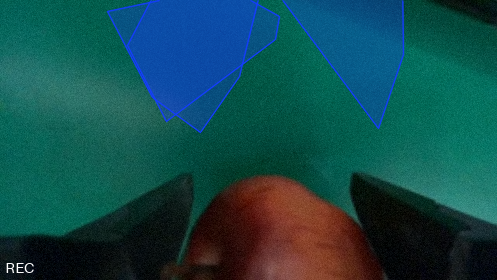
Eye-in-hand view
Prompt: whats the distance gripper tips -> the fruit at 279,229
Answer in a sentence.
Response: The fruit at 279,229 lies roughly 3.6 cm from the fingertips.

